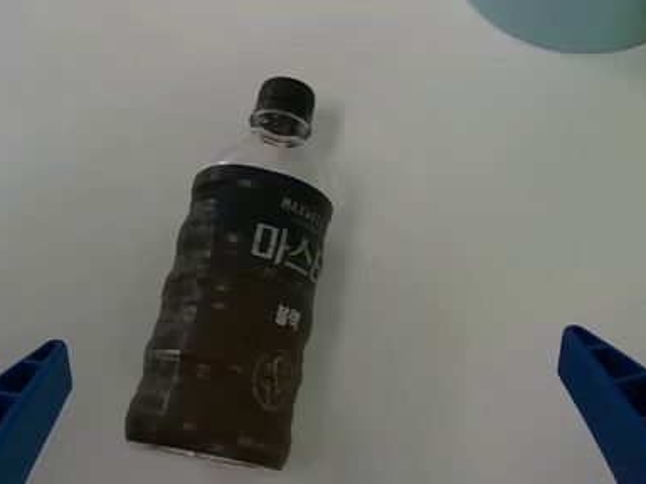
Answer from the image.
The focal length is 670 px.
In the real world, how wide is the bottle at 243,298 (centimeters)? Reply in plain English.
The true width of the bottle at 243,298 is 6.4 cm.
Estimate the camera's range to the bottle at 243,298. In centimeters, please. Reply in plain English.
The camera sees the bottle at 243,298 at a depth of 26.9 cm.
